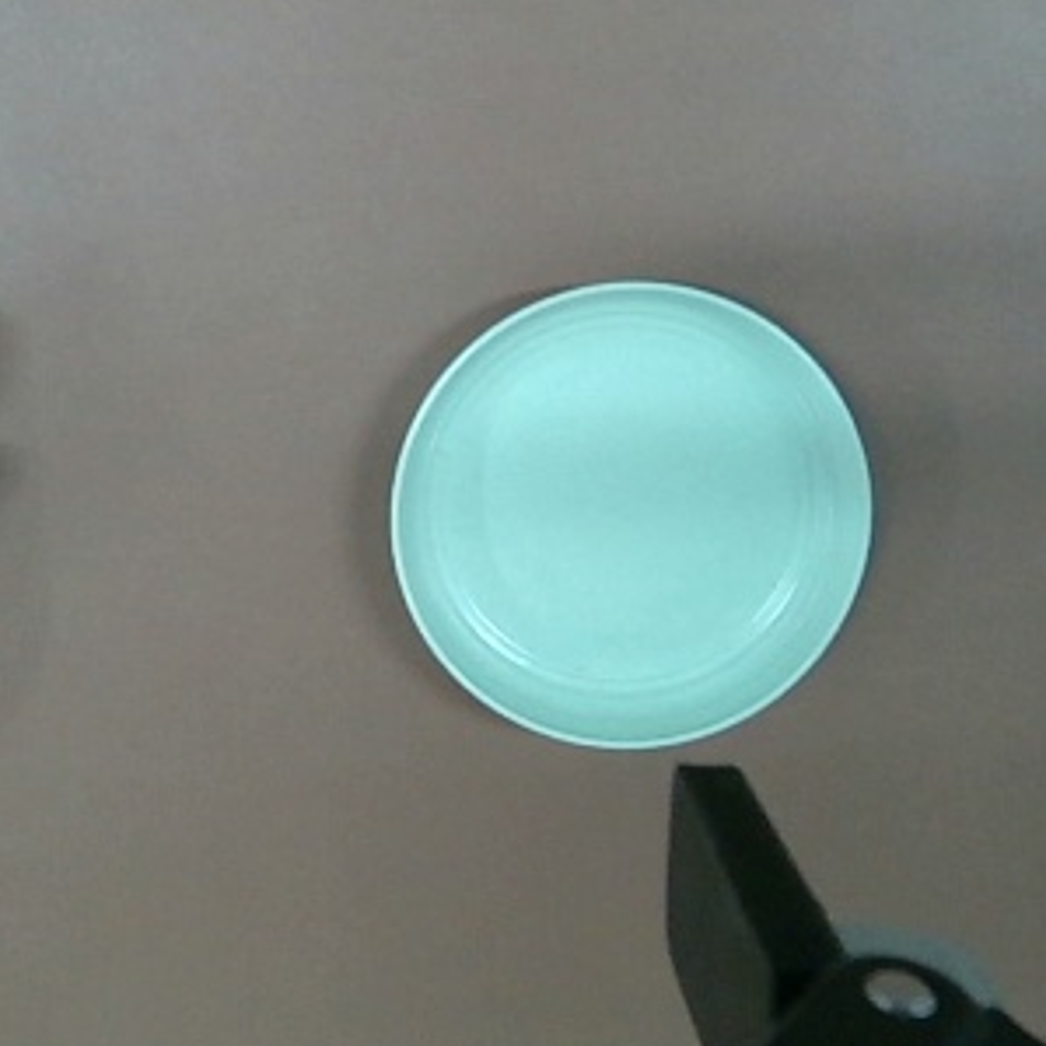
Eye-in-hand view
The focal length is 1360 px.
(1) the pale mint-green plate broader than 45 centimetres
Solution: no
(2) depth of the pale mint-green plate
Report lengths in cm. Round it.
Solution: roughly 58 centimetres
